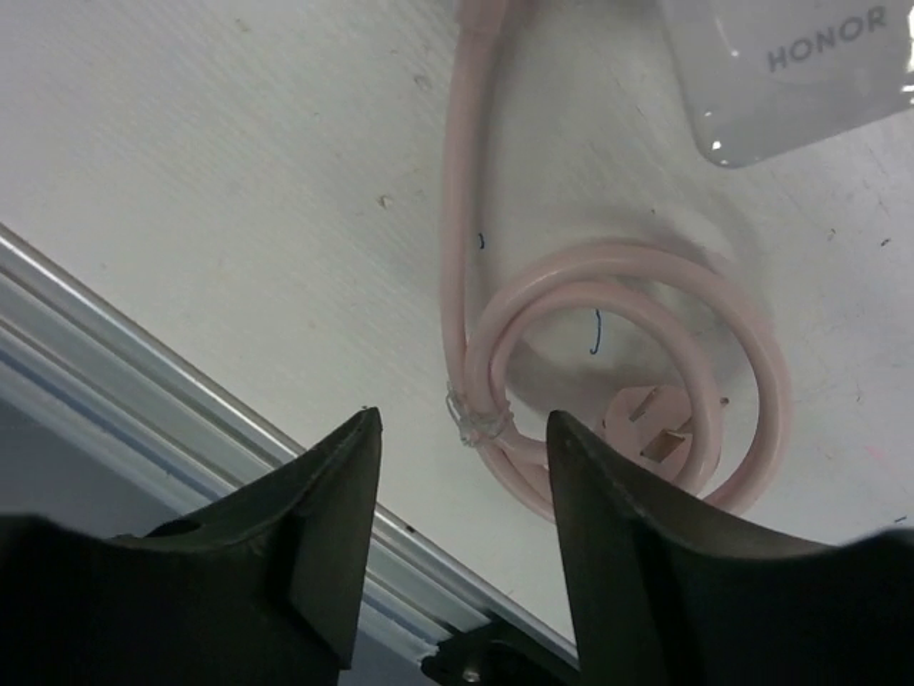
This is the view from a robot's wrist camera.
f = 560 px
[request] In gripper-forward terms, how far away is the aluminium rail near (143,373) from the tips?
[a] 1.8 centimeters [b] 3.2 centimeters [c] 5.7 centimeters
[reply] c
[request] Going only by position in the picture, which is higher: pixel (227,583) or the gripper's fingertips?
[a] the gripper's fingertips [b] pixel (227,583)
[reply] a
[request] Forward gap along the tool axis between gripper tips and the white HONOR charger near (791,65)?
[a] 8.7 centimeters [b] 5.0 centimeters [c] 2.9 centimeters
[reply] b
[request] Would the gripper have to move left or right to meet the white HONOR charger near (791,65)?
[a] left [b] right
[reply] b
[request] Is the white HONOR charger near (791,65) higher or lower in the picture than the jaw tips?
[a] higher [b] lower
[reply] a
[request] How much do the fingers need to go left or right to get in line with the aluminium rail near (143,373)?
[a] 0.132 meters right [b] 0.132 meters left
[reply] b
